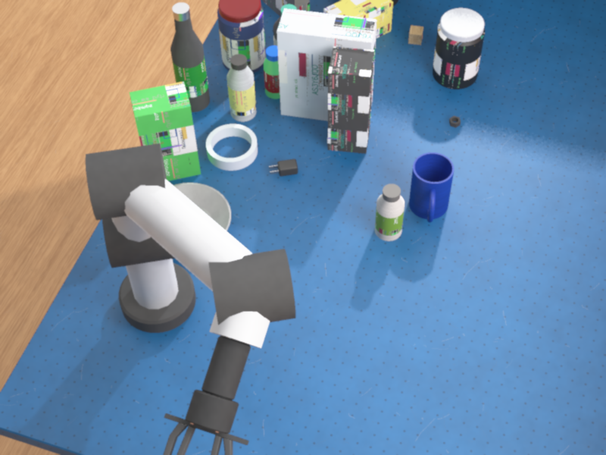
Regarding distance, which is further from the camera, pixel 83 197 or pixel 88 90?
pixel 88 90

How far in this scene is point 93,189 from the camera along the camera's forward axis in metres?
1.312

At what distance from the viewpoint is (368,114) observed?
173.5cm

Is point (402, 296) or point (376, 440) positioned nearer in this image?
point (376, 440)

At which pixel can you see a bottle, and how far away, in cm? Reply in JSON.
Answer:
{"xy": [272, 73], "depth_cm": 184.6}

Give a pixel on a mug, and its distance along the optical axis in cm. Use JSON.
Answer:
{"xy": [428, 193], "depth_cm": 166.1}

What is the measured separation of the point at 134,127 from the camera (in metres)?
2.929

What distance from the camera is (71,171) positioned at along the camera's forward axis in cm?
283.0

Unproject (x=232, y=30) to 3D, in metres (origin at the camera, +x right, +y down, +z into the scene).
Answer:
(-0.132, -0.371, 1.844)

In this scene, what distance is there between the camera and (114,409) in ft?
4.937

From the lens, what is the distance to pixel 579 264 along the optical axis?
1653mm

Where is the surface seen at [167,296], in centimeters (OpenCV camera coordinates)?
(-21.6, 11.1, 156.0)

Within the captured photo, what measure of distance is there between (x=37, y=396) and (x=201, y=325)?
0.277 m

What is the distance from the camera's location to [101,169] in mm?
1316

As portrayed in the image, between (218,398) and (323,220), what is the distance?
0.548 meters

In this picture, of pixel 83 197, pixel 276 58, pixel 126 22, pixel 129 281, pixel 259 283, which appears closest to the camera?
pixel 259 283

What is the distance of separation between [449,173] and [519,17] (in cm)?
52.5

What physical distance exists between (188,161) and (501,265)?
58.1cm

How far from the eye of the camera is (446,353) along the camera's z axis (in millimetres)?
1554
